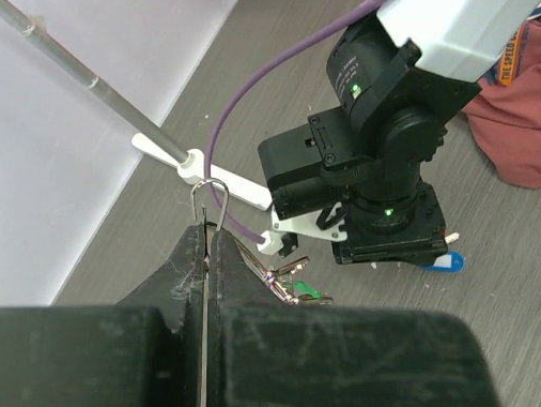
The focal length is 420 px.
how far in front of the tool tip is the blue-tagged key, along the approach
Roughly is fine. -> Close to 0.14 m.
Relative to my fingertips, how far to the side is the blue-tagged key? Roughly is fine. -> Approximately 0.27 m right.
